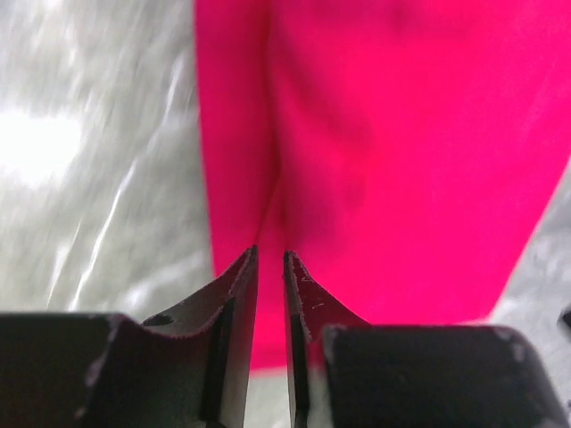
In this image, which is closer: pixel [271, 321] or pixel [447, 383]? pixel [447, 383]
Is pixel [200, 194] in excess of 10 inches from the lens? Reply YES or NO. NO
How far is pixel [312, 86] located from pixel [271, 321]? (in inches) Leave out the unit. 5
